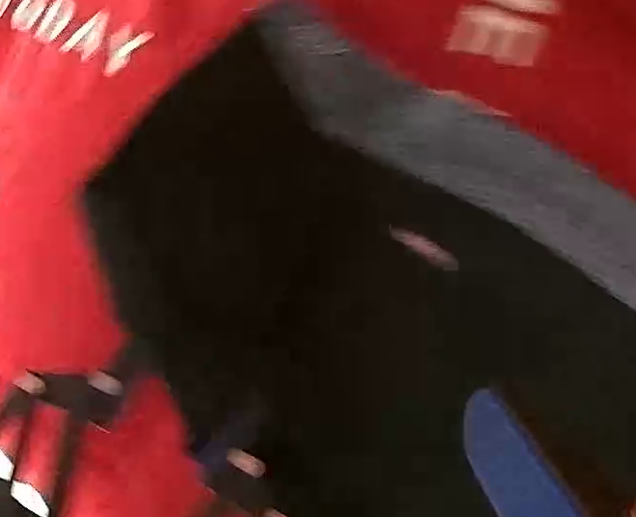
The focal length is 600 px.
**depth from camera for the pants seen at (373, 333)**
26.7 centimetres.

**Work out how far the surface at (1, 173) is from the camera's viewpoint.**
39.5 centimetres.

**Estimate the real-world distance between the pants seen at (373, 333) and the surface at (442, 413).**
4.8 centimetres.

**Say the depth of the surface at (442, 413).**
25.5 centimetres.

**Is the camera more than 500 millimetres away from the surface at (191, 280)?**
No.

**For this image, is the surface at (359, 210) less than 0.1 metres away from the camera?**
No.

